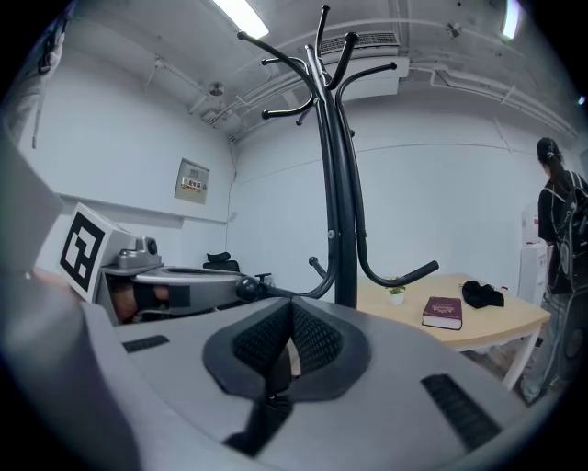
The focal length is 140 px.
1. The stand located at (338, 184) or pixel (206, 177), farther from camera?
pixel (206, 177)
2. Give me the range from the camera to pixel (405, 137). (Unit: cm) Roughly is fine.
115
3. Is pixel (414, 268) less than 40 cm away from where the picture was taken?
nope
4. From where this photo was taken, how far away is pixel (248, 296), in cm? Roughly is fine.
11
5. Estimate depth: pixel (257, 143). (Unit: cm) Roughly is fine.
204
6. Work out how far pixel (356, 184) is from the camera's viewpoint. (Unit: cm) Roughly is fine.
18
